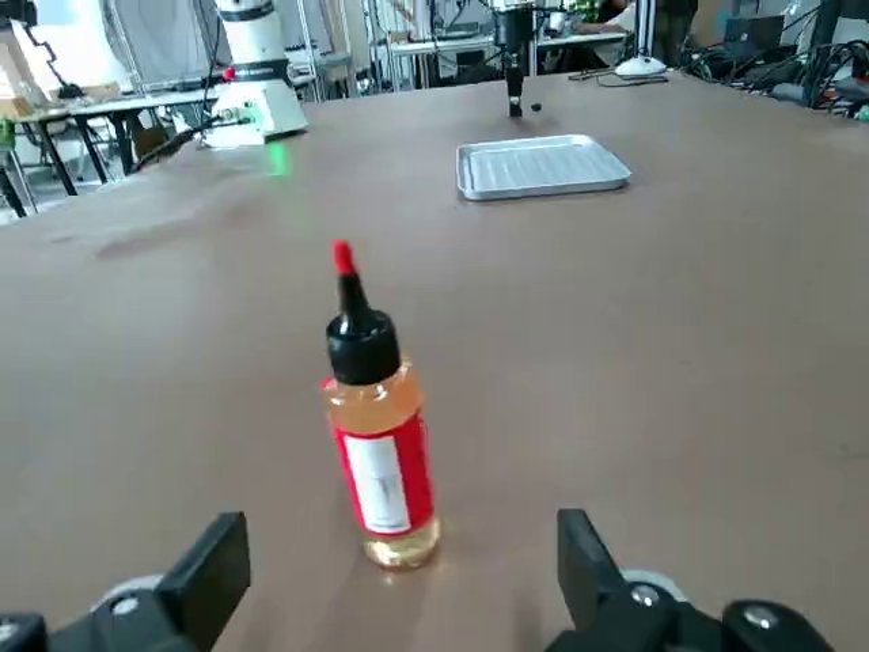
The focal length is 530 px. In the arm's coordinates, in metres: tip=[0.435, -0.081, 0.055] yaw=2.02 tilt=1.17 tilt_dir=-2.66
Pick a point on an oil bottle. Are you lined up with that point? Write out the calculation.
Oil bottle: pixel (375, 436)
Going straight down, the gripper lands at: (427, 625)
Error right in the picture ≈ -0.010 m
Error up in the picture ≈ 0.023 m
Picture right, in the arm's axes = (cos(yaw), sin(yaw)) = (cos(2.02), sin(2.02)) = (-0.434, 0.901)
Picture up, in the arm's axes = (-sin(yaw), cos(yaw)) = (-0.901, -0.434)
Move = error right × picture right + error up × picture up = -0.010 × (-0.434, 0.901) + 0.023 × (-0.901, -0.434) = (-0.016, -0.019) m
Goal = tip + move = (0.435, -0.081) + (-0.016, -0.019) = (0.419, -0.100) m
Length of the move = √((-0.016)² + (-0.019)²) = 0.025 m
Lined up (within 0.02 m)? 0.025 ≥ 0.02, so no
